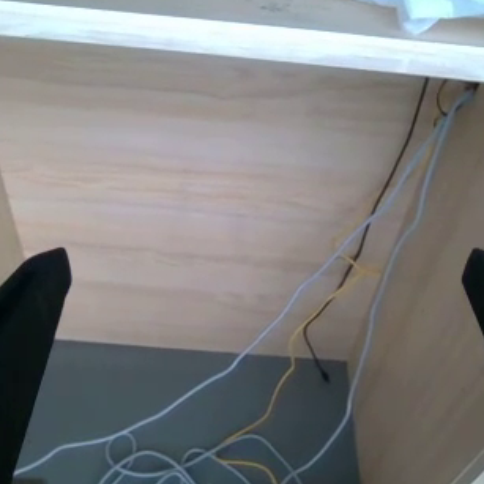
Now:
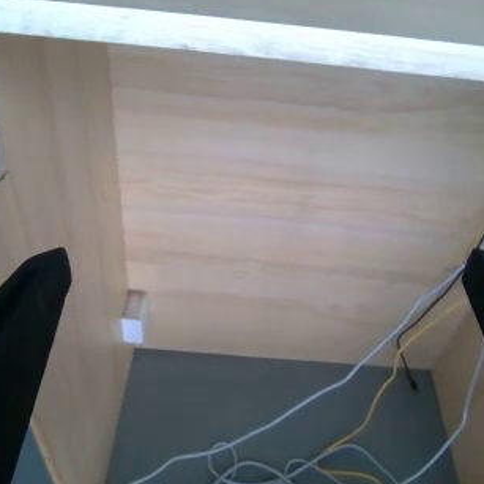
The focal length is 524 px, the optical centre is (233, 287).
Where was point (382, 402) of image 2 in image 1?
[290, 394]
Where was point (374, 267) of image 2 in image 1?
[267, 256]
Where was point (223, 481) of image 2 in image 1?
[117, 470]
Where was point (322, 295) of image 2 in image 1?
[222, 285]
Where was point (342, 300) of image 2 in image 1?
[243, 290]
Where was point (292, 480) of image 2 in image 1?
[187, 469]
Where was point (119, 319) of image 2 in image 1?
hidden
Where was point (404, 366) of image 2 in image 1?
[312, 357]
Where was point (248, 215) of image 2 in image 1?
[131, 203]
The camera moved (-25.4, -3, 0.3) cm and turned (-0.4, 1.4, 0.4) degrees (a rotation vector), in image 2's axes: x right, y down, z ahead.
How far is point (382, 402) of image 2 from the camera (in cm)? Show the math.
In image 1: (290, 394)
Lens distortion: small
Without the rotation = (290, 394) rotated by (0.4, -1.4, -0.4) degrees = (278, 390)
Shift in x = 278 - 382 = -104 px
Pixels from centre = 278 - 233 = 45 px
Depth = (focal length * move right - pixels from centre * move ahead) / shift = (524 * (-25.4) - 45 * 0.3) / (-104) = (-13309.6 - 13.5) / (-104) = -13323.1 / (-104) = 128.1 cm
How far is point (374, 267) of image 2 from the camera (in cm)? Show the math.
In image 1: (267, 256)
Lens distortion: small
Without the rotation = (267, 256) rotated by (0.4, -1.4, -0.4) degrees = (254, 252)
Shift in x = 254 - 374 = -120 px
Pixels from centre = 254 - 233 = 21 px
Depth = (focal length * move right - pixels from centre * move ahead) / shift = (524 * (-25.4) - 21 * 0.3) / (-120) = (-13309.6 - 6.3) / (-120) = -13315.9 / (-120) = 111.0 cm
